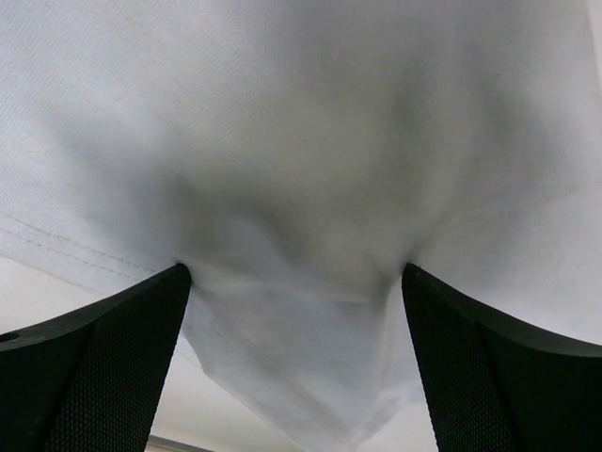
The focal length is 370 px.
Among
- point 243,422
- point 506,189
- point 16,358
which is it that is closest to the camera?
point 16,358

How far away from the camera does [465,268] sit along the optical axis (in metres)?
0.141

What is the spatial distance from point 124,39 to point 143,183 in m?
0.043

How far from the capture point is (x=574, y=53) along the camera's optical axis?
94 mm

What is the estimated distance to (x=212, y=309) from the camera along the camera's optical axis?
155 mm

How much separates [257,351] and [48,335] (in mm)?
110

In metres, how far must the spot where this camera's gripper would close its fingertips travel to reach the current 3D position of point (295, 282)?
0.008

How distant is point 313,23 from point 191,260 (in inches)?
3.57

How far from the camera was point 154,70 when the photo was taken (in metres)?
0.094

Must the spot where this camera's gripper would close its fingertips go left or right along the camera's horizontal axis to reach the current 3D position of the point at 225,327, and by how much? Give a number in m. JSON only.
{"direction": "left", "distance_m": 0.031}

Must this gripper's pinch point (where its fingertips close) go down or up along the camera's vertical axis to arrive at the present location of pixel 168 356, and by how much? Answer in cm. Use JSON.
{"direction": "down", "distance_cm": 2.7}

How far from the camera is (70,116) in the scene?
102mm

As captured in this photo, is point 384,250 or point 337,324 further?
point 337,324

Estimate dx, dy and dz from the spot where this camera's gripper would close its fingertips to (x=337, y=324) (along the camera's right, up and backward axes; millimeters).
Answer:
(18, -24, -7)

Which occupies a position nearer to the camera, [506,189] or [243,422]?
[506,189]

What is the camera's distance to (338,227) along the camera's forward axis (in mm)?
126

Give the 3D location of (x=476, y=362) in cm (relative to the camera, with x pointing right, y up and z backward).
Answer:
(3.7, -3.1, -8.2)

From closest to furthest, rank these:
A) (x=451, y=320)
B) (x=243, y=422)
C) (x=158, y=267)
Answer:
(x=451, y=320), (x=158, y=267), (x=243, y=422)

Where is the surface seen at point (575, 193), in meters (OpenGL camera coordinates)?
(0.089, 0.010, -0.123)

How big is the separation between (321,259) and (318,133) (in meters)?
0.047

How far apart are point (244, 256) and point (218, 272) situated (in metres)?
0.014

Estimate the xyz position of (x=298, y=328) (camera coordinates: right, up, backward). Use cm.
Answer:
(-0.5, -4.6, -16.1)

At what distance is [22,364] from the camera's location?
6.2 cm

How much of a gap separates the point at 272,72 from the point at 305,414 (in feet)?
0.613

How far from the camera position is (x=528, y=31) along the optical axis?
0.092 meters

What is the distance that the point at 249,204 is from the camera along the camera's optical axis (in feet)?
0.394
